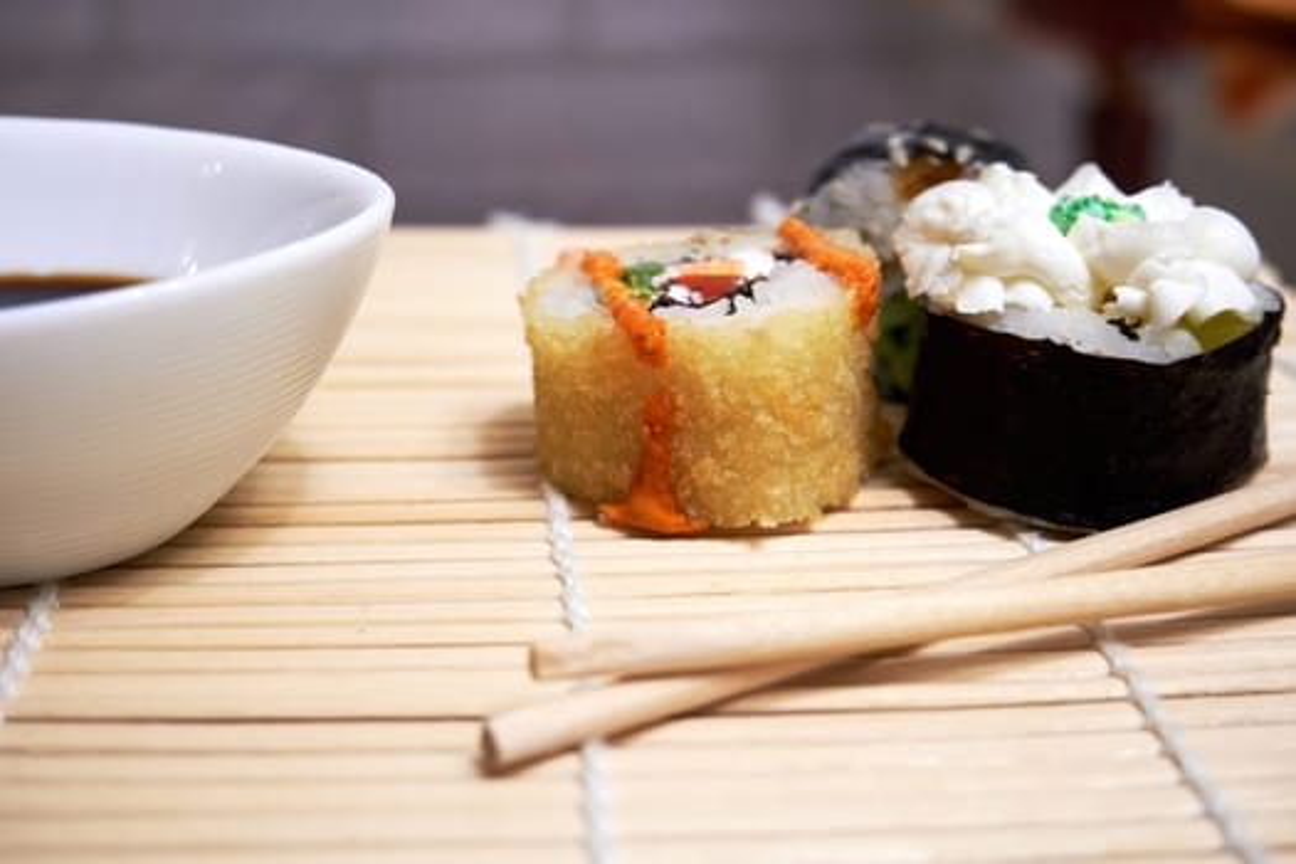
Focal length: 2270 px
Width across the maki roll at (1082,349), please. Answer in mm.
approx. 44 millimetres
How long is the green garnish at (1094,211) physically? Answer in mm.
approx. 12 millimetres
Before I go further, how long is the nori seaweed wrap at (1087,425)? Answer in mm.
approx. 43 millimetres
